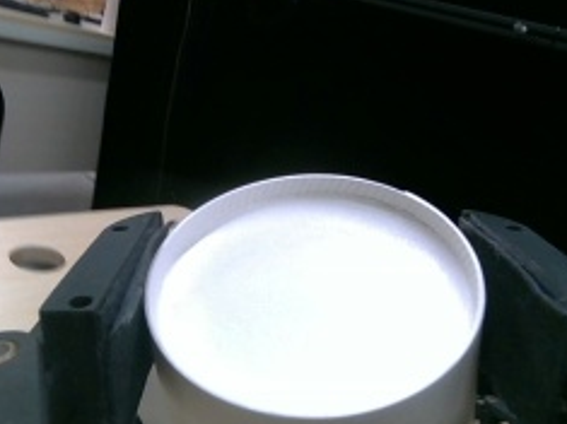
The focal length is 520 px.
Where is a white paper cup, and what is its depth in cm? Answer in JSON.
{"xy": [314, 283], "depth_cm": 9.0}
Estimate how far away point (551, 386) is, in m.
0.073
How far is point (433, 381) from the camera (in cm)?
7.1
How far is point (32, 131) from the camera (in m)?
1.626
